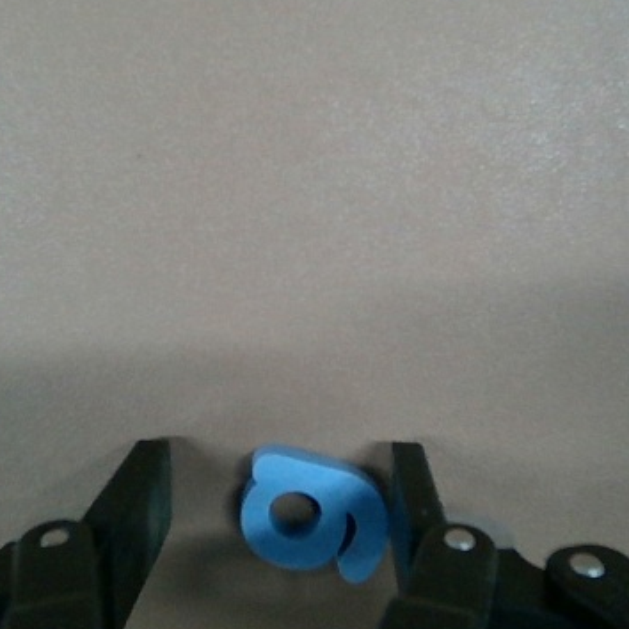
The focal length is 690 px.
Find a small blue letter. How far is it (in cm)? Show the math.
Position in the image: (343, 494)
Opposite edges: (302, 570), (329, 459)
Size in the image = √((329 − 302)² + (570 − 459)²) = 114 px
Real size ≈ 2.4 cm
Distance from the camera = focal length × real size / size in the image = 690 × 2.4 / 114 = 14.5 cm
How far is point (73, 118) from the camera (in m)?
0.156
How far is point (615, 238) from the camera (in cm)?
16.2
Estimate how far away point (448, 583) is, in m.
0.102
